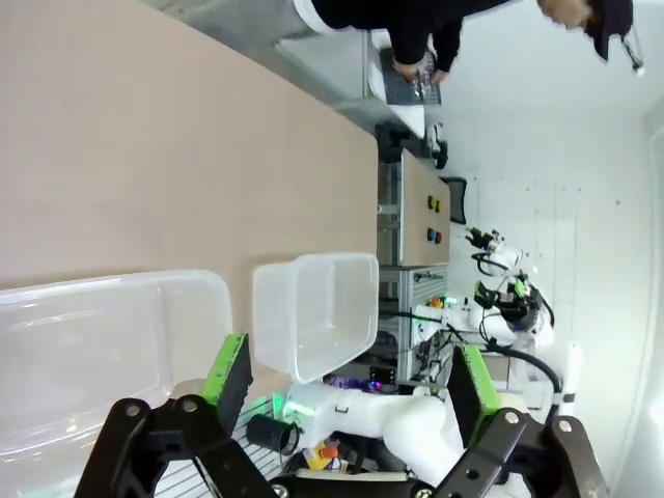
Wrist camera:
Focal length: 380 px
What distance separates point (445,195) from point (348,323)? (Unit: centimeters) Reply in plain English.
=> As the crow flies, point (445,195) to point (348,323) is 185.8 centimeters.
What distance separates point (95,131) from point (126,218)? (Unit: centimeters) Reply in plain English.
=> As the crow flies, point (95,131) to point (126,218) is 11.4 centimeters.
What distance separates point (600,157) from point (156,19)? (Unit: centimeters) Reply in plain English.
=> As the crow flies, point (600,157) to point (156,19) is 327.0 centimeters.
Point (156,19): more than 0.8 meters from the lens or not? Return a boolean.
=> False
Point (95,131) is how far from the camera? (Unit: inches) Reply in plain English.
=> The distance from the camera to point (95,131) is 14.3 inches.
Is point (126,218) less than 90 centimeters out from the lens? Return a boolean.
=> True
